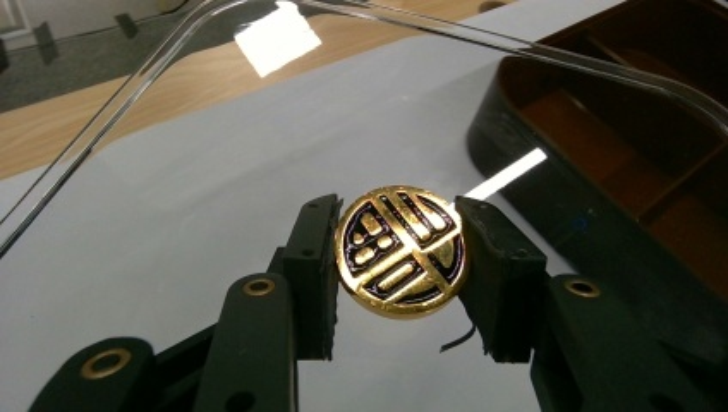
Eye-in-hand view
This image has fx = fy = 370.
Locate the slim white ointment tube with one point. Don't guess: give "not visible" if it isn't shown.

not visible

